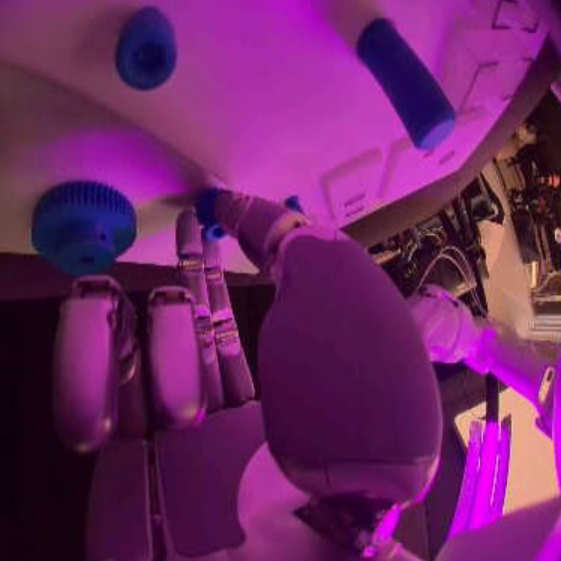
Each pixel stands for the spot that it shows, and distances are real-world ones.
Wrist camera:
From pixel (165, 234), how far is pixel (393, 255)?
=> Estimated: 65.9 in.
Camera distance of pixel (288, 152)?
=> Somewhere near 4.4 in.
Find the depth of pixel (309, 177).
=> I'd estimate 5.8 in.
